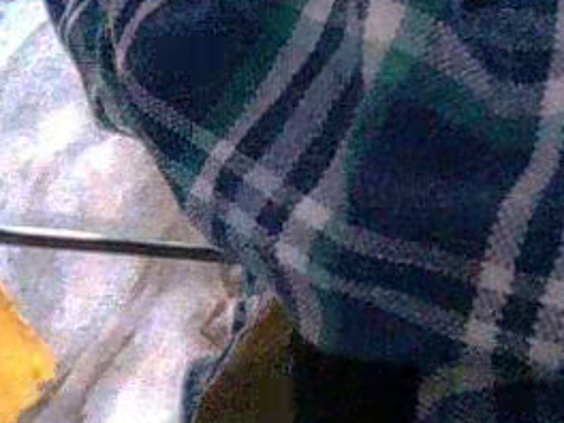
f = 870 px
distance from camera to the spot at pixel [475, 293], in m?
0.059 meters
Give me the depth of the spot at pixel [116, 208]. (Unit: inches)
37.2 inches
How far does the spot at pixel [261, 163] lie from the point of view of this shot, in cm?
6.9 centimeters
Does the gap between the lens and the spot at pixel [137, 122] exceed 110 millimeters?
No
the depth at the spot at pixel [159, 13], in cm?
7.7 centimeters
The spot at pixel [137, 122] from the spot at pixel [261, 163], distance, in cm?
1.4 centimeters
